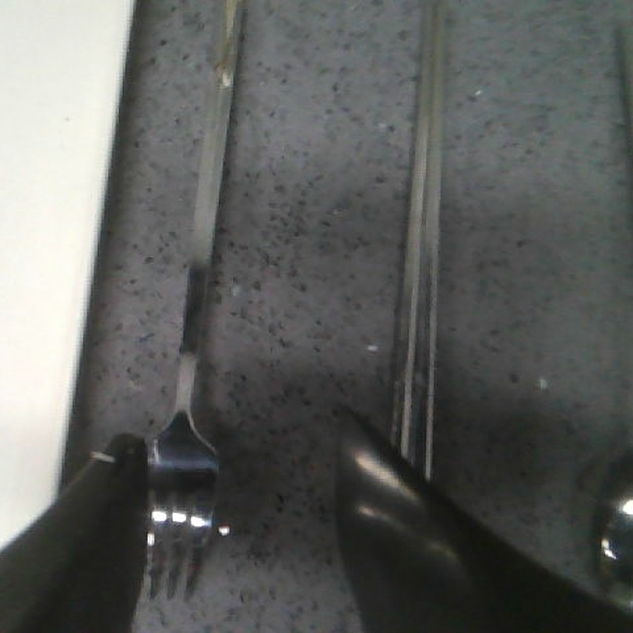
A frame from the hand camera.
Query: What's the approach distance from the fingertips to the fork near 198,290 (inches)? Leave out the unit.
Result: 3.5
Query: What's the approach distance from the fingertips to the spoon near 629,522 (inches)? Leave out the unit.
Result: 2.5
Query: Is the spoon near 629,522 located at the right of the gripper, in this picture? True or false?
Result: true
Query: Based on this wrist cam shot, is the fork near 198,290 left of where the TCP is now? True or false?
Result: true
